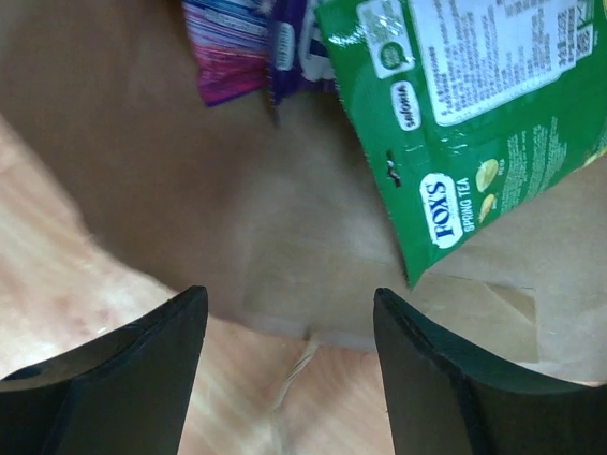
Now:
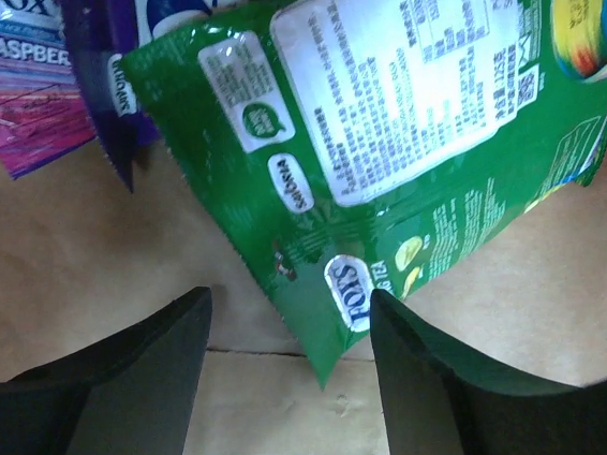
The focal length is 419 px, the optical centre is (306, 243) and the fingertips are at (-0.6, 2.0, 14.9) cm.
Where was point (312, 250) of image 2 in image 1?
[414, 163]
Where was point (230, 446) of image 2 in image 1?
[337, 323]
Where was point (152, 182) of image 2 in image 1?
[291, 125]
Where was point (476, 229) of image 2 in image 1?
[542, 164]
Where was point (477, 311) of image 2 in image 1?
[543, 246]
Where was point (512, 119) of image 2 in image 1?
[572, 67]
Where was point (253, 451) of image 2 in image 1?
[354, 330]
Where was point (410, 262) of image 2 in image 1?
[487, 186]
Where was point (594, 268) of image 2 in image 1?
out of view
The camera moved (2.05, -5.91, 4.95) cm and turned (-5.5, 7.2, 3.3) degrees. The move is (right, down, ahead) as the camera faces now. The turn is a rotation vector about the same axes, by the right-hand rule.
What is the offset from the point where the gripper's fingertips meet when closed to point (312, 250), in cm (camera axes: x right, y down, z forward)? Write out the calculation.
Same point in image 1: (414, 163)
Lens distortion: small
Without the rotation = (414, 163) rotated by (5.5, -7.2, -3.3) degrees = (355, 118)
Parallax in y = 118 - 250 = -132 px
Pixels from centre = 118 - 243 = -125 px
Depth = (focal length · move down - pixels from centre · move ahead) / parallax = (419 · (-5.91) - (-125) · 4.95) / (-132) = (-2476.29 - (-618.75)) / (-132) = -1857.54 / (-132) = 14.1 cm
Right of the camera = (x - centre x) · depth / focal length = (312 - 306) · 14.1 / 419 = 0.2 cm
Down from the camera = (y - centre y) · depth / focal length = (250 - 243) · 14.1 / 419 = 0.2 cm
Offset = (right, down, depth) - fingertips = (0.2, 0.2, 14.1) - (-0.6, 2.0, 14.9) = (0.8, -1.8, -0.8) cm
Would the fingertips close on that exact spot? maybe
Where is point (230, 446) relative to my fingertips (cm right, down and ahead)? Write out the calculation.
Same point in image 1: (337, 323)
Lens distortion: small
Without the rotation = (337, 323) rotated by (5.5, -7.2, -3.3) degrees = (288, 281)
Parallax in y = 281 - 446 = -165 px
Pixels from centre = 281 - 243 = 38 px
Depth = (focal length · move down - pixels from centre · move ahead) / parallax = (419 · (-5.91) - 38 · 4.95) / (-165) = (-2476.29 - 188.1) / (-165) = -2664.39 / (-165) = 16.1 cm
Right of the camera ≈ -3.0 cm
Down from the camera ≈ 8.0 cm
Offset = (right, down, depth) - fingertips = (-3.0, 8.0, 16.1) - (-0.6, 2.0, 14.9) = (-2.4, 6.0, 1.2) cm
Would the fingertips close on that exact spot? no
